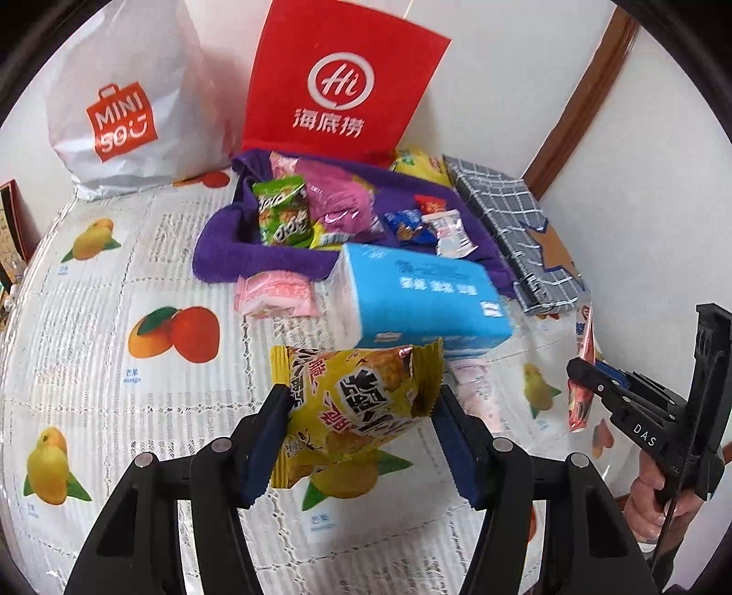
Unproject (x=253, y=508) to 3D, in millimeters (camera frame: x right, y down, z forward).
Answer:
(-69, 121, 140)

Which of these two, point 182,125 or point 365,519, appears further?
point 182,125

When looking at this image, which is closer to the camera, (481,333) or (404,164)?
(481,333)

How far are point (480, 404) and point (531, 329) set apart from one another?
185 mm

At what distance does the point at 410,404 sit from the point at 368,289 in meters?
0.113

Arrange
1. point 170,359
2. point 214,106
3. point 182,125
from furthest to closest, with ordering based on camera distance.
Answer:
point 214,106 > point 182,125 > point 170,359

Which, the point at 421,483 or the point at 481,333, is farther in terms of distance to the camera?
the point at 481,333

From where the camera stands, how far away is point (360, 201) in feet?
0.819

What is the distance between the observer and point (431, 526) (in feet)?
0.539

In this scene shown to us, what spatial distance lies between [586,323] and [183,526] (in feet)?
1.078

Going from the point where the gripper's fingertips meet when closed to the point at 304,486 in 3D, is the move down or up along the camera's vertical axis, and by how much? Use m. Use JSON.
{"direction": "down", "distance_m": 0.076}

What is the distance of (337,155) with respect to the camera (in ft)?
1.166

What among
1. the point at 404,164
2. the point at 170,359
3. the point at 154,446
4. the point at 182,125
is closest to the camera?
the point at 154,446

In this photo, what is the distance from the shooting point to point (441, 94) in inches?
15.45

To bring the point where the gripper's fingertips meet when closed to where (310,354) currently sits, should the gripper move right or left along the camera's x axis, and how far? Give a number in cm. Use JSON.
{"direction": "left", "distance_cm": 2.1}

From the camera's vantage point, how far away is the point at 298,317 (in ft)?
0.772

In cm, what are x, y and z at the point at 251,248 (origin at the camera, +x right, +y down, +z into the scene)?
(-9.0, -5.7, 21.5)

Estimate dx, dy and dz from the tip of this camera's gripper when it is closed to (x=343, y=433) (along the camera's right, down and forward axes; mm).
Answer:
(-6, 9, -31)

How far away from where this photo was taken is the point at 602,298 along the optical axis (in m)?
0.481

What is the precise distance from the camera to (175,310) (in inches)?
7.80

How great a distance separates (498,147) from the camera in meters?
0.520

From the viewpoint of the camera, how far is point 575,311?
43.4cm

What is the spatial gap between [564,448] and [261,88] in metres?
0.568

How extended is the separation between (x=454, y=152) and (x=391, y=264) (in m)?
0.474

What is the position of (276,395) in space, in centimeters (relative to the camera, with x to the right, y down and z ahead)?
(-3.1, 2.8, 9.7)

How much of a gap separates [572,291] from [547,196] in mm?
347

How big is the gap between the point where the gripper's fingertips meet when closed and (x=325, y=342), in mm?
105
